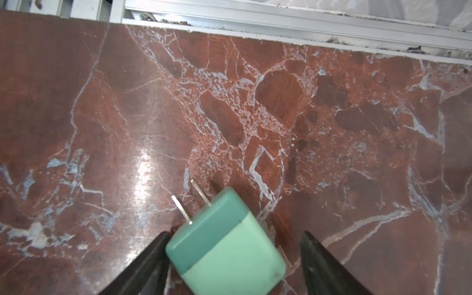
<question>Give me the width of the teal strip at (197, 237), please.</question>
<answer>1.6 cm</answer>
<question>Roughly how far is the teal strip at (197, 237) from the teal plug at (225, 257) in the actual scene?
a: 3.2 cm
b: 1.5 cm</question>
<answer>b</answer>
